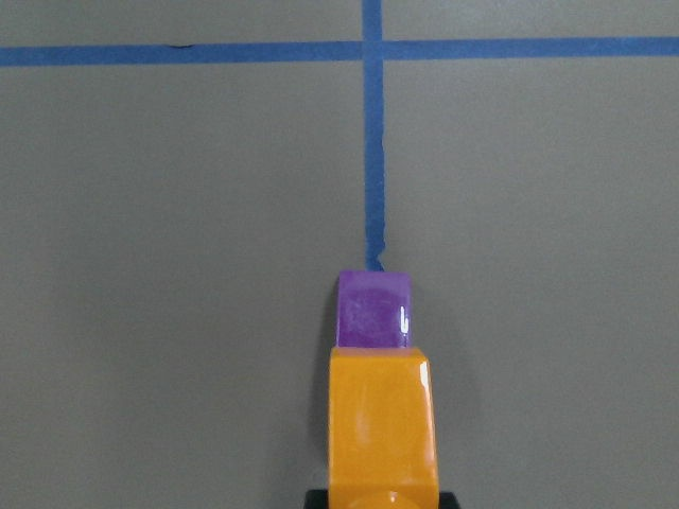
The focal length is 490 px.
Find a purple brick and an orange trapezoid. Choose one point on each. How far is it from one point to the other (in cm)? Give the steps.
Purple brick: pixel (373, 310), depth ≈ 19.9 cm
Orange trapezoid: pixel (382, 425), depth ≈ 14.7 cm
Gap across the image ≈ 2.9 cm
Depth gap = 19.9 - 14.7 = 5.2 cm
Distance = √(gap across the image² + depth gap²) = √(2.9² + 5.2²) = 6.0 cm
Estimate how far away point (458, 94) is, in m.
0.24
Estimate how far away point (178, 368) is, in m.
0.23
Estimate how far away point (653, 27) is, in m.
0.24
